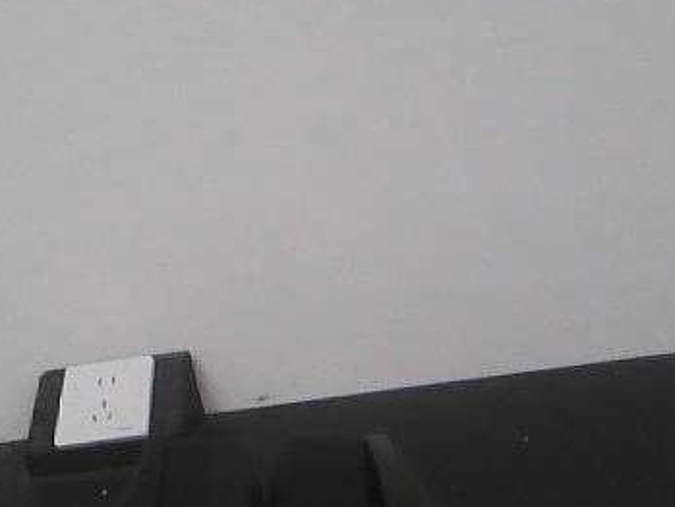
[request] Tell me the distance from the viewpoint to the spot at (202, 140). Answer in cm. Answer in JSON.
[reply] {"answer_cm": 81.1}
[request] What is the depth value of the spot at (252, 337), in cm? Answer in JSON.
[reply] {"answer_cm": 86.1}
[request] How far is the spot at (33, 146) from where the picture was taken, in cm? Answer in JSON.
[reply] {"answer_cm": 81.5}
[request] camera to the spot at (134, 287) distance pls
Answer in cm. Answer in JSON.
[reply] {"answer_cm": 84.9}
[request] In this image, is the spot at (488, 70) over 36 cm away from the camera? Answer in JSON.
[reply] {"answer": true}
[request] Quick one: depth of the spot at (262, 28), in cm? Answer in JSON.
[reply] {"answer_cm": 78.4}
[request] Can you tell how far the spot at (503, 33) is from the camera, in cm? Answer in JSON.
[reply] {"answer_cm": 78.0}
